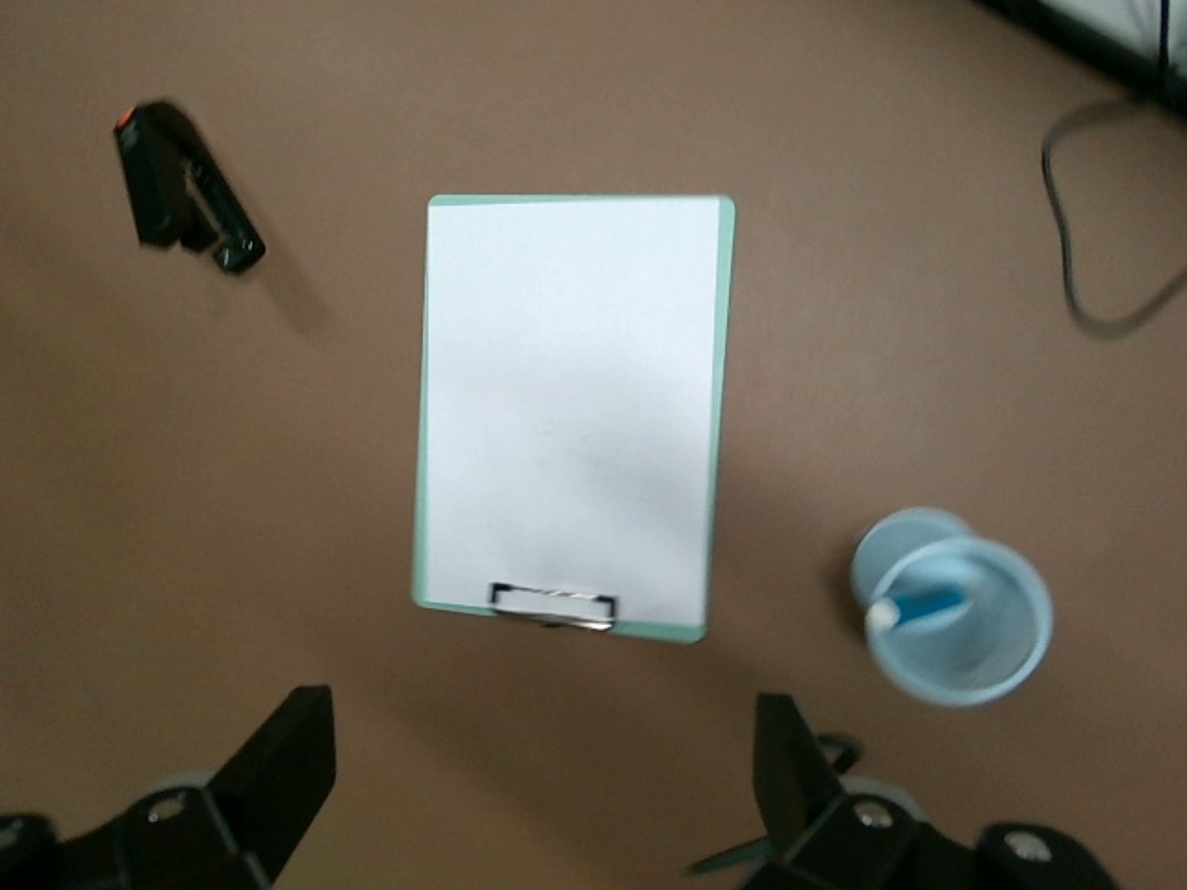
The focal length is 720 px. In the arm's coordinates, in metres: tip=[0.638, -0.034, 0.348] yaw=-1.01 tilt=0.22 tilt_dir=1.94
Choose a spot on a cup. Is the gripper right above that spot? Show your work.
Cup: at (967, 649)
Where the gripper would land: (684, 496)
Gap right in the picture ≈ 0.173 m
Gap up in the picture ≈ -0.084 m
Picture right, in the arm's axes = (cos(yaw), sin(yaw)) = (cos(-1.01), sin(-1.01)) = (0.532, -0.847)
Picture up, in the arm's axes = (-sin(yaw), cos(yaw)) = (0.847, 0.532)
Move = gap right × picture right + gap up × picture up = 0.173 × (0.532, -0.847) + (-0.084) × (0.847, 0.532) = (0.021, -0.191) m
Target = tip + move = (0.638, -0.034) + (0.021, -0.191) = (0.659, -0.225) m
Distance to move = √(0.021² + (-0.191)²) = 0.192 m
Lined up (within 0.02 m)? 0.192 ≥ 0.02, so no
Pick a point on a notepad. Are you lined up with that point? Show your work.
Notepad: at (575, 369)
Where the gripper would land: (684, 496)
Gap right in the picture ≈ -0.077 m
Gap up in the picture ≈ 0.090 m
Picture right, in the arm's axes = (cos(yaw), sin(yaw)) = (cos(-1.01), sin(-1.01)) = (0.532, -0.847)
Picture up, in the arm's axes = (-sin(yaw), cos(yaw)) = (0.847, 0.532)
Move = gap right × picture right + gap up × picture up = -0.077 × (0.532, -0.847) + 0.090 × (0.847, 0.532) = (0.035, 0.113) m
Target = tip + move = (0.638, -0.034) + (0.035, 0.113) = (0.673, 0.079) m
Distance to move = √(0.035² + 0.113²) = 0.118 m
Lined up (within 0.02 m)? 0.118 ≥ 0.02, so no
